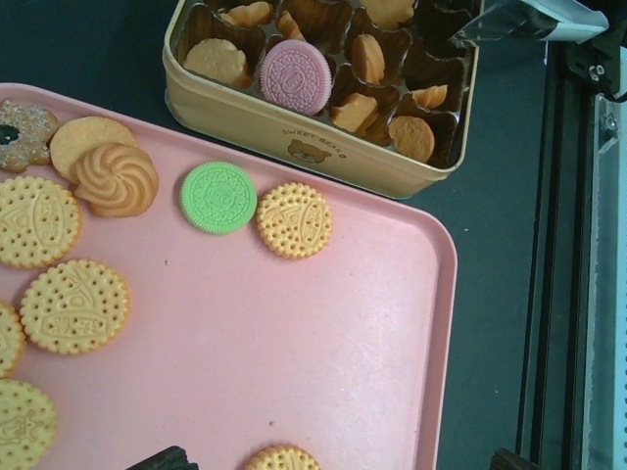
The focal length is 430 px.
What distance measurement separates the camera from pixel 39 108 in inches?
9.39

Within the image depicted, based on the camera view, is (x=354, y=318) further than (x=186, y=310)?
Yes

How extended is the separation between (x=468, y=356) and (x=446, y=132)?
6.14 inches

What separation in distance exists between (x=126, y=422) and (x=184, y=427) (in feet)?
0.095

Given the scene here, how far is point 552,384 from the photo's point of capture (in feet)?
1.015

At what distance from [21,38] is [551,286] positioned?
39.6 cm

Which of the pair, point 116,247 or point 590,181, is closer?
point 116,247

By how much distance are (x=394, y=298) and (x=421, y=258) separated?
0.120 feet

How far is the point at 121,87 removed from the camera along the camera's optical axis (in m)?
0.262

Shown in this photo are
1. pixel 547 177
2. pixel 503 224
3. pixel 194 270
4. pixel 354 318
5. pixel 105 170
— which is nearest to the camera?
pixel 105 170

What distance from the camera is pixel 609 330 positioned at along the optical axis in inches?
13.19

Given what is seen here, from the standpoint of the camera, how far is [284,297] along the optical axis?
26.2 centimetres

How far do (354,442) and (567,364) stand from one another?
18.8 centimetres

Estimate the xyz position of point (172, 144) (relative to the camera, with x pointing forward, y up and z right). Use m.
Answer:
(0.258, 0.054, -0.083)

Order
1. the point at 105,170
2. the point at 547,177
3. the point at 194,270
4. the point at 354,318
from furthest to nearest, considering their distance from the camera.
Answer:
the point at 547,177 > the point at 354,318 > the point at 194,270 > the point at 105,170

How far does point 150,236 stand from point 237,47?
122 mm

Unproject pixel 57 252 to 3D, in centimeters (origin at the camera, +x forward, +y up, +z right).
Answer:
(22.2, -0.9, -12.9)

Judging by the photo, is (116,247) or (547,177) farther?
(547,177)

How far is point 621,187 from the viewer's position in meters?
0.376

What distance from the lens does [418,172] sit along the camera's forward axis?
0.256 meters

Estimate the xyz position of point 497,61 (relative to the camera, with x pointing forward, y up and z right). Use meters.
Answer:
(0.364, 0.153, 0.161)

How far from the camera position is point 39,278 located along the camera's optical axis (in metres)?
0.217

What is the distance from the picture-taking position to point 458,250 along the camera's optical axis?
0.310 meters
